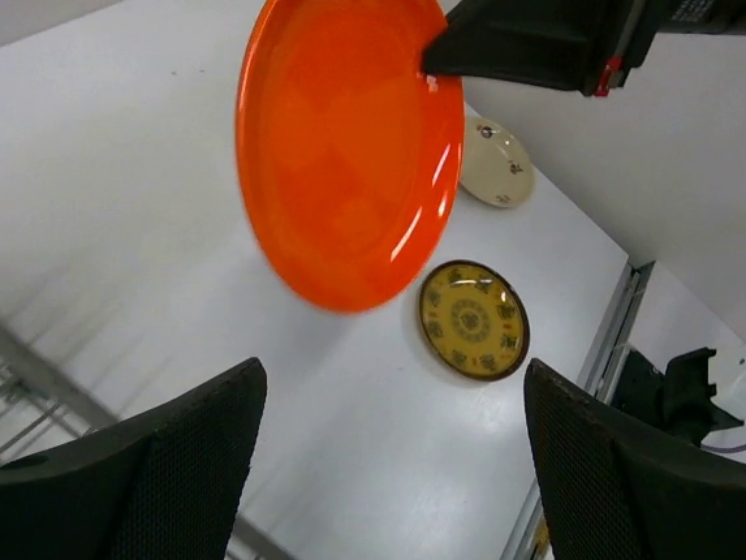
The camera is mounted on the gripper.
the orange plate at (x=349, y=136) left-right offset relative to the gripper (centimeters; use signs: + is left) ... 2.5
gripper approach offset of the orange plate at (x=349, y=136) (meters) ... 0.137
